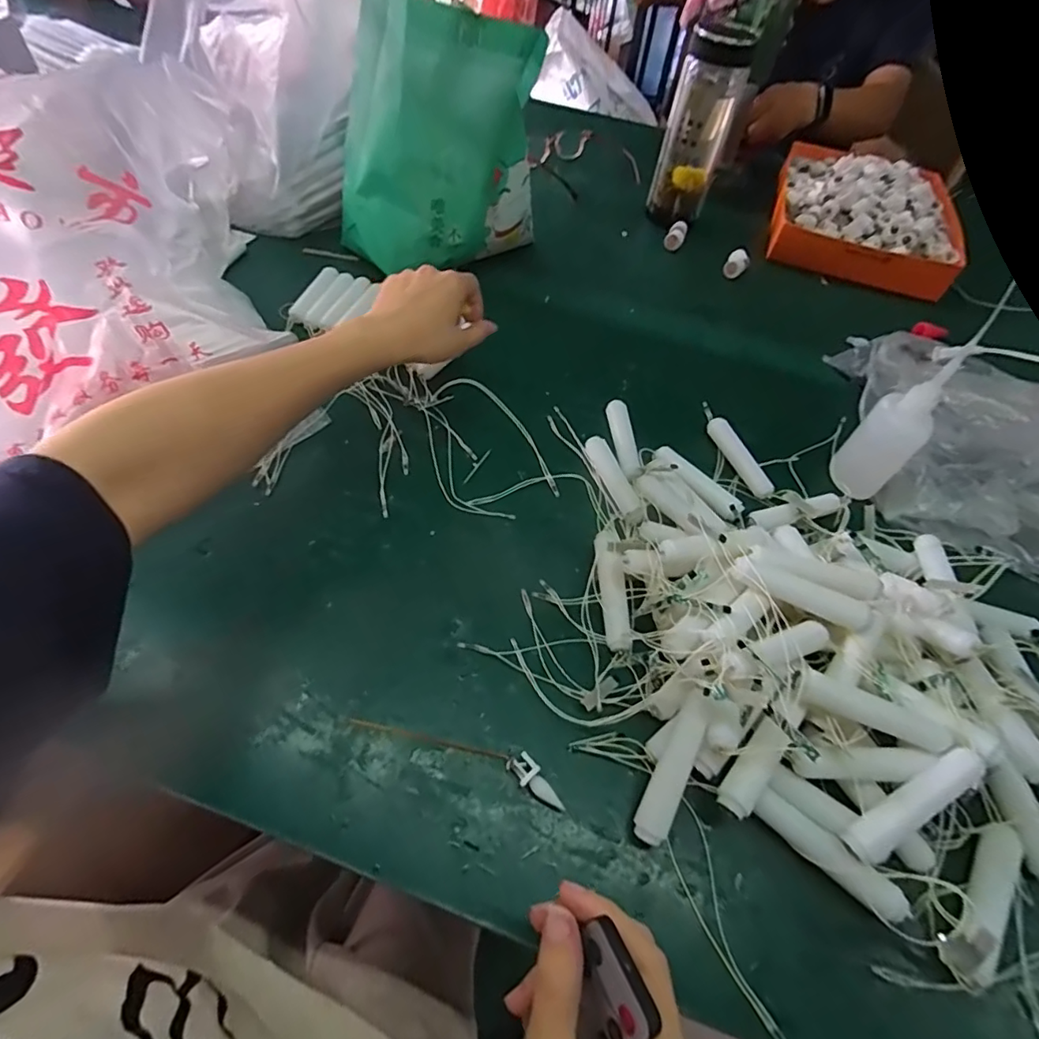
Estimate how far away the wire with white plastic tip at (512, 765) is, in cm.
33.2
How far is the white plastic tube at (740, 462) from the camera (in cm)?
50.0
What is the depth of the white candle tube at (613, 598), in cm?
38.9
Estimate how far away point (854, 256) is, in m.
0.725
